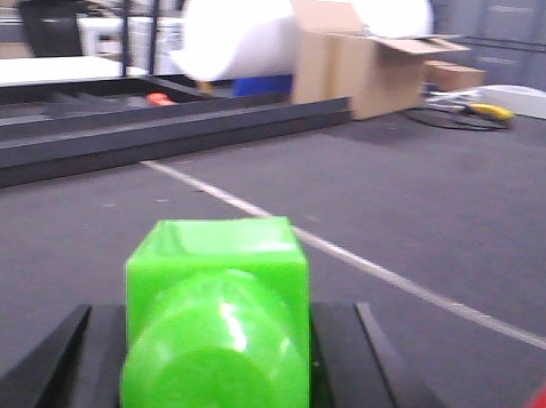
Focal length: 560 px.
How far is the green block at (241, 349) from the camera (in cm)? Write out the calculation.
Real size ~ 3.0 cm
Endpoints: (129, 349), (308, 349)
Apparent size = 308 - 129 = 179 px
Depth = focal length * real size / apparent size = 560 * 3.0 / 179 = 9.4 cm
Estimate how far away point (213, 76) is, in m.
2.096
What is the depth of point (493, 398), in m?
0.596
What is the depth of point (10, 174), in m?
1.082
